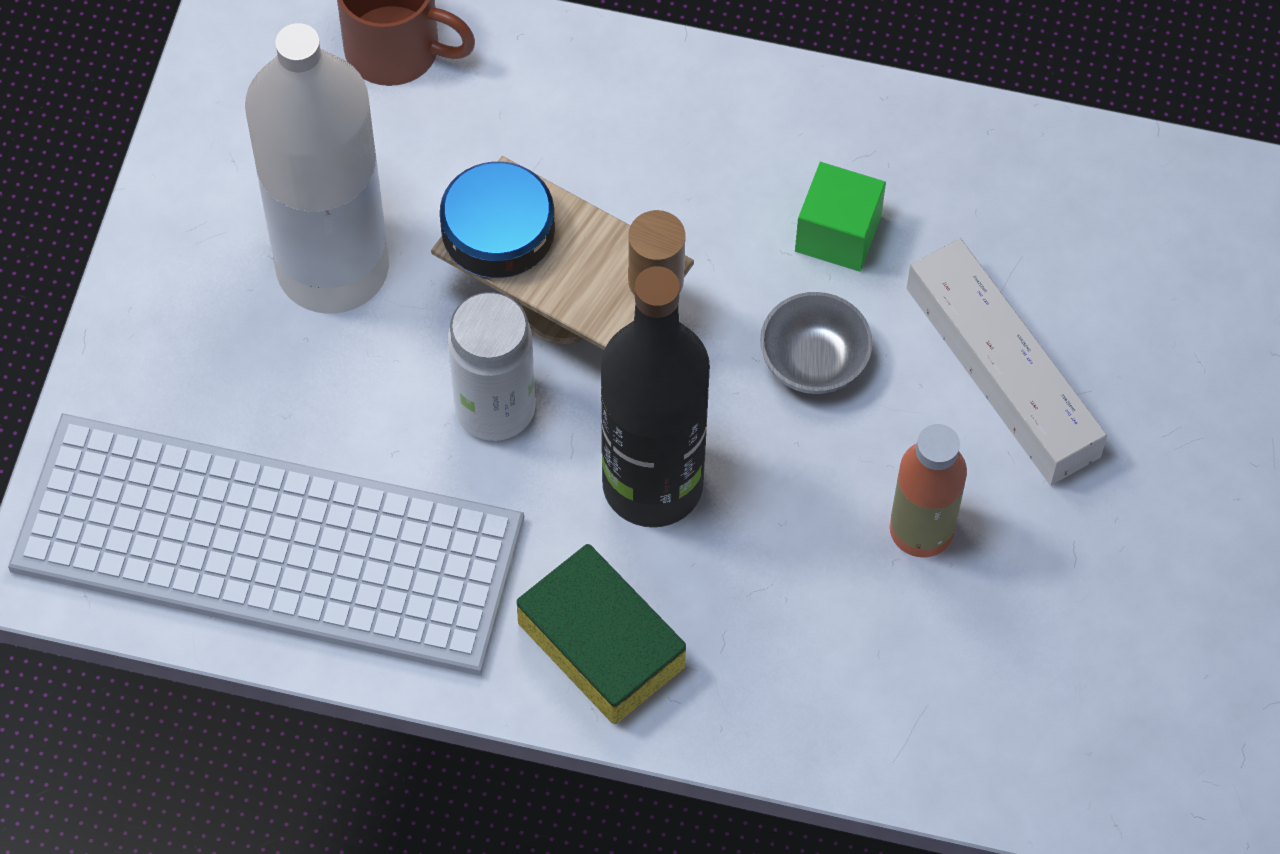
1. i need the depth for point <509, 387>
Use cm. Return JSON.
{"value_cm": 240}
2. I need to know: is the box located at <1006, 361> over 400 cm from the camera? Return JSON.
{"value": false}
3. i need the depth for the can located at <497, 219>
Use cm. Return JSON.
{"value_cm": 243}
